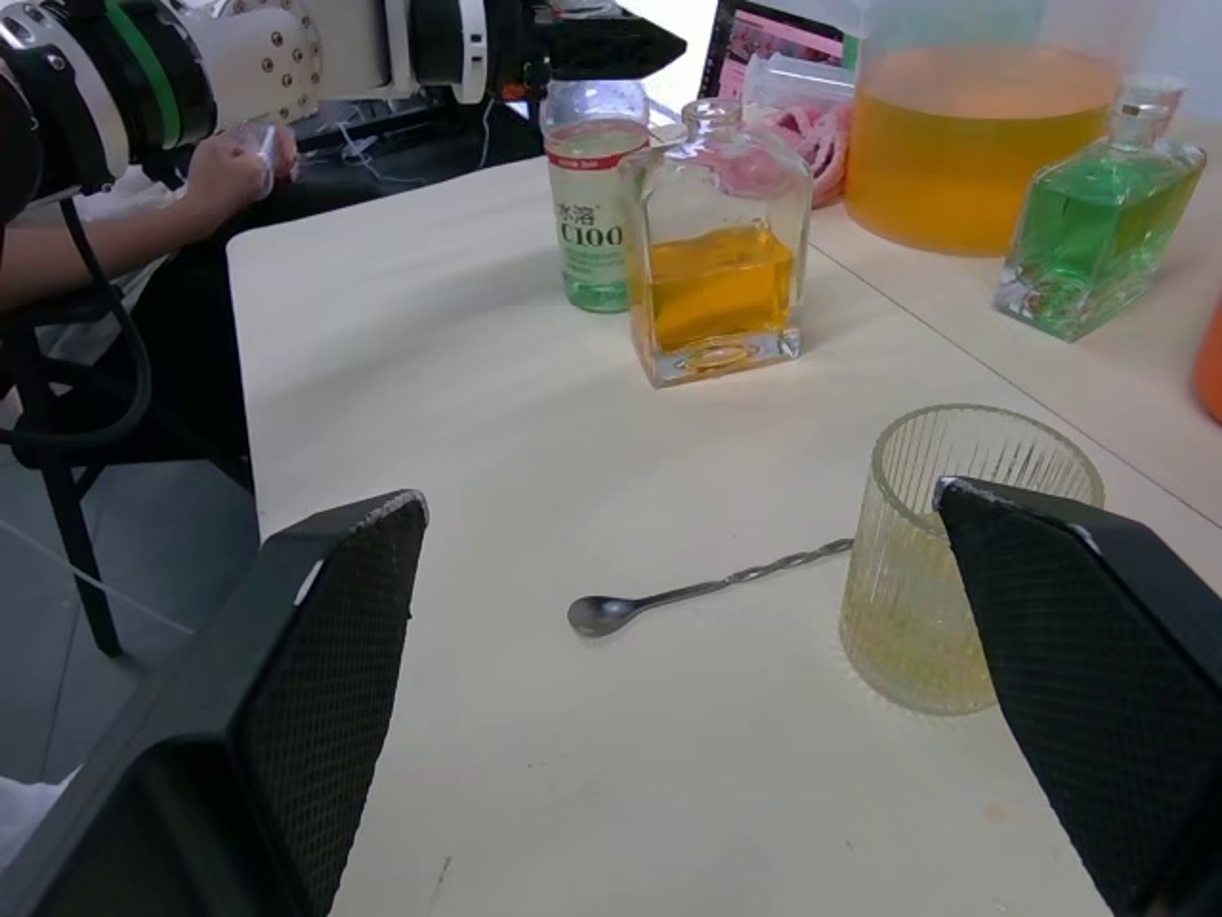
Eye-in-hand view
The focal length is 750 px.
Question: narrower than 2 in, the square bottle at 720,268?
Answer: No.

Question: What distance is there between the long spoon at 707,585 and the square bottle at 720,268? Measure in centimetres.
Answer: Approx. 16.7 cm.

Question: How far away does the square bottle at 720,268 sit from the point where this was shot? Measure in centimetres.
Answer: Approx. 39.0 cm.

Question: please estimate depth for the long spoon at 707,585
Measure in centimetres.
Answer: Approx. 32.3 cm.

